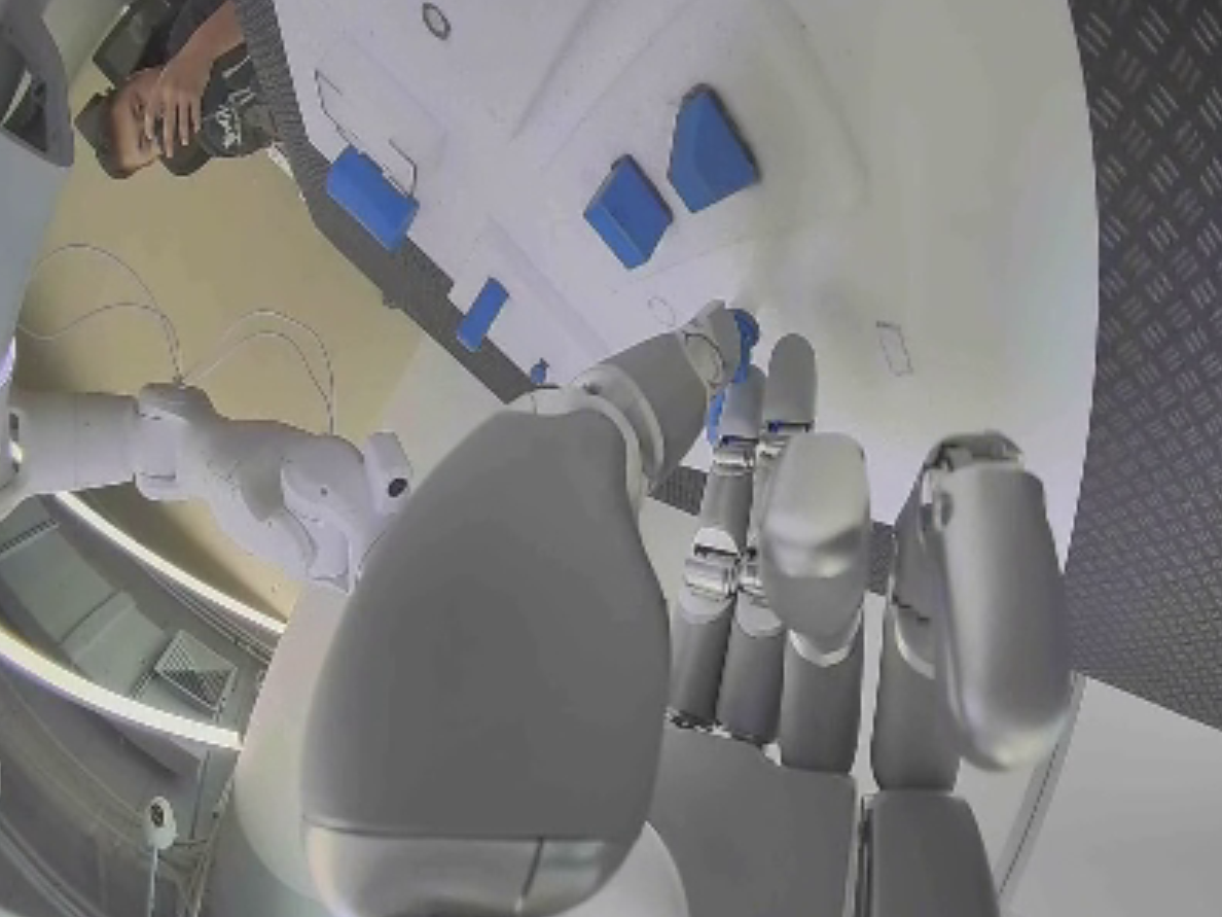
width of the small blue block at 627,211 in scene (centimeters) = 2.1
the small blue block at 627,211 camera range (centimeters) = 11.5
